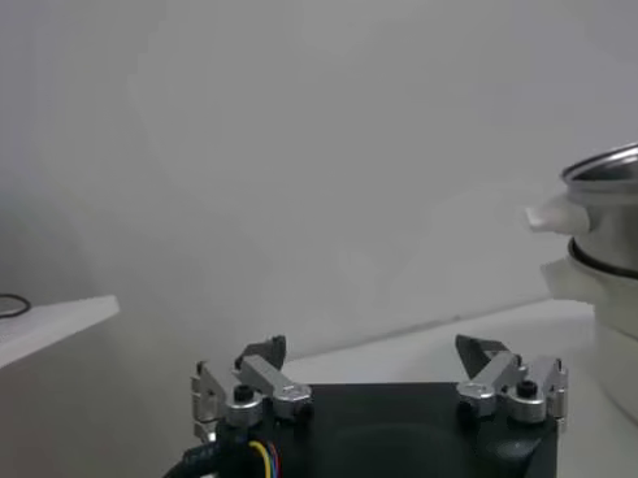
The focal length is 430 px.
Point (556, 320) is how far from the camera? No need to be exact. Tell me briefly.
=> Maybe 22 inches.
Check whether the distance from the camera to point (507, 278) is below 40 inches. Write 1 for yes and 0 for no.
=> 1
Could you check if point (378, 217) is closer to the camera than 20 inches? Write 1 for yes and 0 for no.
=> 0
What's the distance from my viewpoint to point (304, 225)? No need to be exact. Tell me briefly.
=> That's 26 inches.
Tell me the distance between point (304, 225) and point (556, 320). No need to be exact. Tell me briefly.
=> approx 15 inches
Pick the farther one: point (133, 443) or point (290, 131). Tell me briefly.
=> The farther one is point (133, 443).
